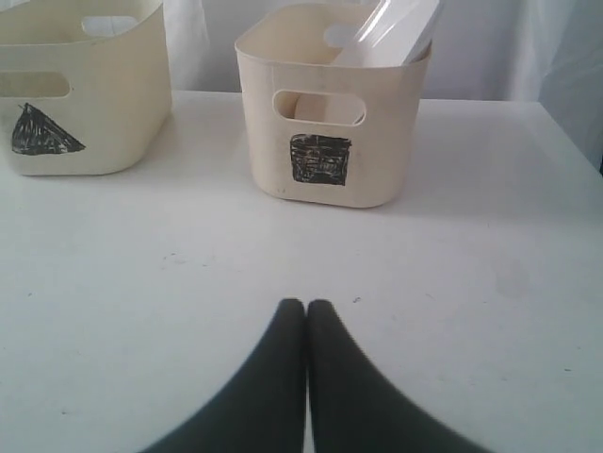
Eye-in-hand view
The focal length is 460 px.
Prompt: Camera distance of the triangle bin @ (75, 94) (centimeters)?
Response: 48.1 cm.

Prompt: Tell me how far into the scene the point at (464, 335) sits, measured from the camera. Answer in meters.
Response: 0.345 m.

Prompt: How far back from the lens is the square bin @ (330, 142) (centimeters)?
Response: 42.4 cm.

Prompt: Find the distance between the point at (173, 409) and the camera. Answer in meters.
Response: 0.294 m.

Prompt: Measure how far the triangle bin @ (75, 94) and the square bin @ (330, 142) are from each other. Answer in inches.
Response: 10.6 in.

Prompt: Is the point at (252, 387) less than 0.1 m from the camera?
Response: Yes.

